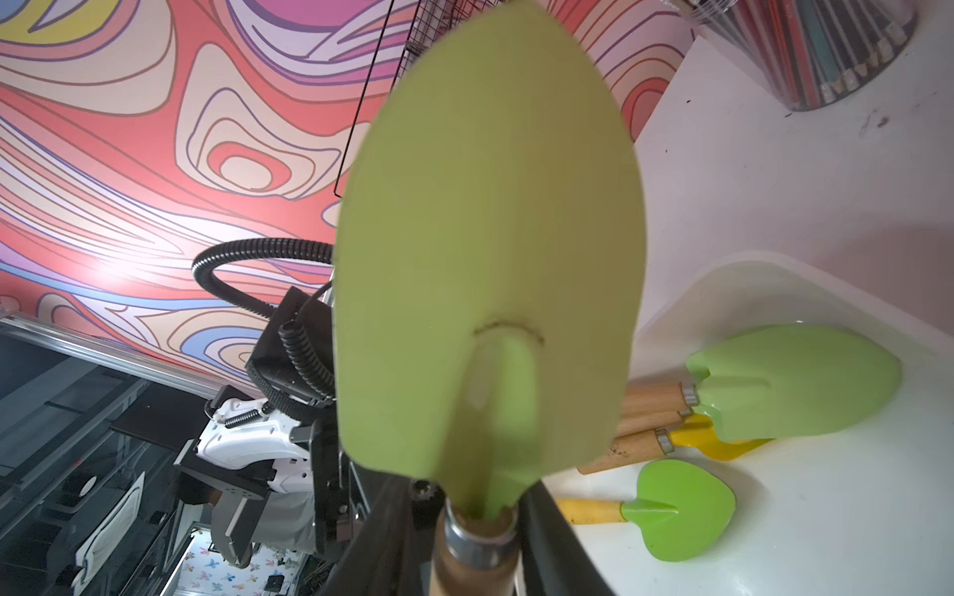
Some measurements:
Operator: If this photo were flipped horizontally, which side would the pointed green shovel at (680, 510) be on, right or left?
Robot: left
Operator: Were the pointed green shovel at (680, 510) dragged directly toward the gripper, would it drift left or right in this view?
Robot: left
